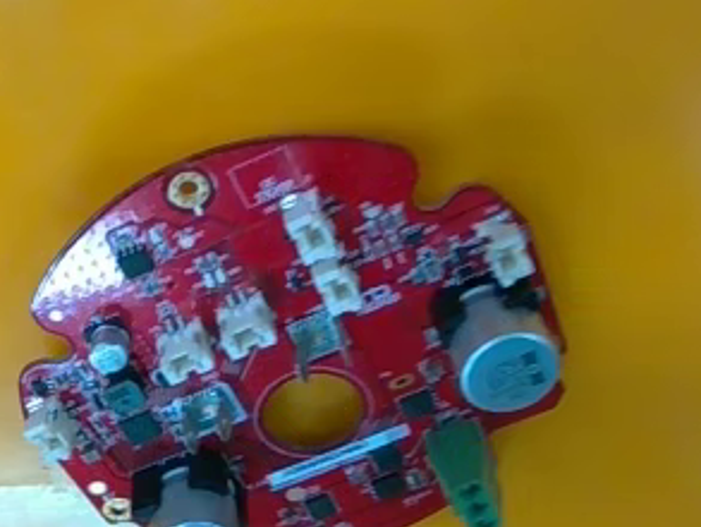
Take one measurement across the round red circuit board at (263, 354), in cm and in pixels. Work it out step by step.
Real span: about 9.3 cm
Opposite edges: (21, 394), (550, 309)
Span in the image = sqrt((550 - 21)^2 + (394 - 309)^2) = 536 px
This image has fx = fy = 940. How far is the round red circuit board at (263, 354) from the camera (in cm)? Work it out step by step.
Distance = focal length * real span / span in the image = 940 * 9.3 / 536 = 16.3 cm
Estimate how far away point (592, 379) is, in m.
0.179
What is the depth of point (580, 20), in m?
0.148
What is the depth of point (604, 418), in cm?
18.2
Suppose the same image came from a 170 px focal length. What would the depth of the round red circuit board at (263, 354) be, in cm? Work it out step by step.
Distance = focal length * real span / span in the image = 170 * 9.3 / 536 = 2.9 cm
